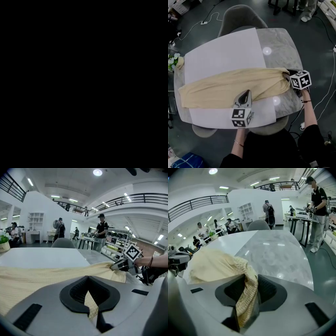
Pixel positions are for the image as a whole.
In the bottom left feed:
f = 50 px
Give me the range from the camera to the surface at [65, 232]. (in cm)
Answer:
336.0 centimetres
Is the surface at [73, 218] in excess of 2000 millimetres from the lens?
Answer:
yes
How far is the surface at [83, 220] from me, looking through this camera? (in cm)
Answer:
494.9 centimetres
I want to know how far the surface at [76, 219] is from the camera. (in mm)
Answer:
4873 millimetres
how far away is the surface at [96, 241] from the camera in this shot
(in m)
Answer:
1.772 metres
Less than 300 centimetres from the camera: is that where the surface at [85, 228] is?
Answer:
no
